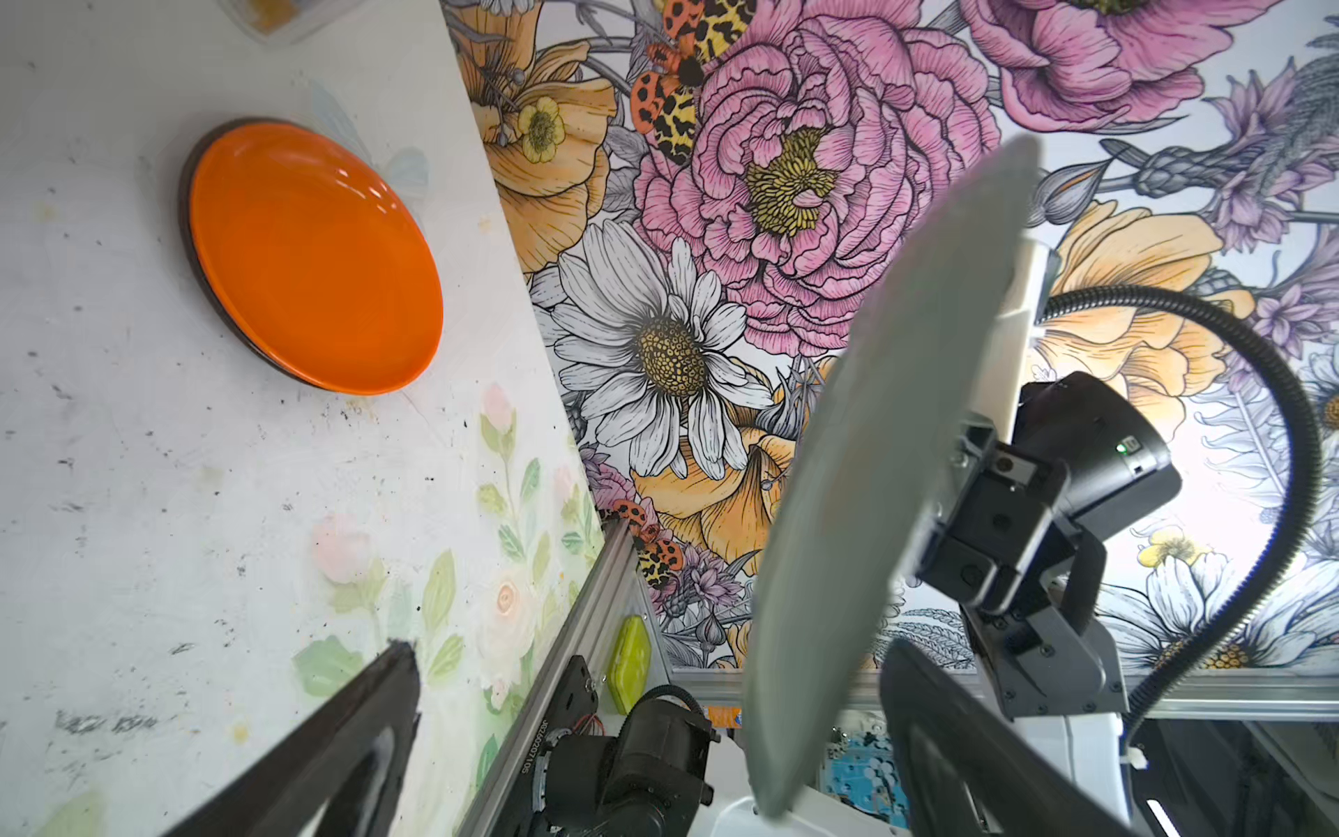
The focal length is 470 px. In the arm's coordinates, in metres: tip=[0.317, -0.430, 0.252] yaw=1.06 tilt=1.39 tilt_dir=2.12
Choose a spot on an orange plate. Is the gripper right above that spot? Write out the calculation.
Orange plate: pixel (314, 257)
Going straight down, the gripper lands at: (11, 703)
Error right in the image: about 0.013 m
Error up in the image: about 0.217 m
Image right, in the arm's axes = (cos(yaw), sin(yaw)) = (cos(1.06), sin(1.06)) = (0.489, 0.872)
Image up, in the arm's axes = (-sin(yaw), cos(yaw)) = (-0.872, 0.489)
Move = error right * image right + error up * image up = 0.013 * (0.489, 0.872) + 0.217 * (-0.872, 0.489) = (-0.183, 0.117) m
New position = tip + move = (0.317, -0.430) + (-0.183, 0.117) = (0.134, -0.313) m
Length of the move = sqrt((-0.183)^2 + 0.117^2) = 0.217 m
Lined up (within 0.02 m)? 0.217 >= 0.02, so no
